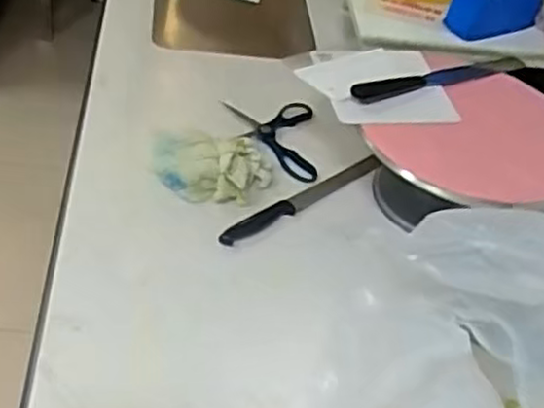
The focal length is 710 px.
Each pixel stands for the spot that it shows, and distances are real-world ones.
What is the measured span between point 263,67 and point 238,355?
55.7 cm

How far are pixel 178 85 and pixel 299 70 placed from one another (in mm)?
264

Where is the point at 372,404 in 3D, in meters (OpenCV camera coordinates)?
(0.093, 0.191, 0.697)

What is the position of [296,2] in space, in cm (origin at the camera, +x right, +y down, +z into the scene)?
(4.6, -39.4, 139.6)

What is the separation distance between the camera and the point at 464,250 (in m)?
0.61

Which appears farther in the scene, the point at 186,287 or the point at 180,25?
the point at 180,25

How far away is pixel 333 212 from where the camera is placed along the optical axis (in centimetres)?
99.1

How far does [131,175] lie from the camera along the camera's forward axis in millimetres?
933

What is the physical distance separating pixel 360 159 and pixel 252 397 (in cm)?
46.3

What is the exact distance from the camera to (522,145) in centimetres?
104.6

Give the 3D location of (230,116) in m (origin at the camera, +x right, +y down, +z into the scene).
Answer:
(-0.067, -0.139, 1.117)

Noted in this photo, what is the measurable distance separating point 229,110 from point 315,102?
14.5cm

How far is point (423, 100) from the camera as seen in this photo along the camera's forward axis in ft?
3.21

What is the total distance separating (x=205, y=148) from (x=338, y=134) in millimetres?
245

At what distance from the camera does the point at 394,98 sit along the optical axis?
3.134 ft

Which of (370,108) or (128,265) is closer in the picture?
(128,265)

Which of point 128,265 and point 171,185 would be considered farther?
point 171,185

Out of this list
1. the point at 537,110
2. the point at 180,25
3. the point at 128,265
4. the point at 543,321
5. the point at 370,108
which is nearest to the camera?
the point at 543,321

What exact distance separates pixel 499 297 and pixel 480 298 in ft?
0.08

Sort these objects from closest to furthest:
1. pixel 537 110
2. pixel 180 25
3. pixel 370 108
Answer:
1. pixel 370 108
2. pixel 537 110
3. pixel 180 25

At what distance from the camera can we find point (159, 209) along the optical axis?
91.6 cm

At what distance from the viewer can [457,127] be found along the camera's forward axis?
1021 millimetres

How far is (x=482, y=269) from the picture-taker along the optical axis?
0.62m
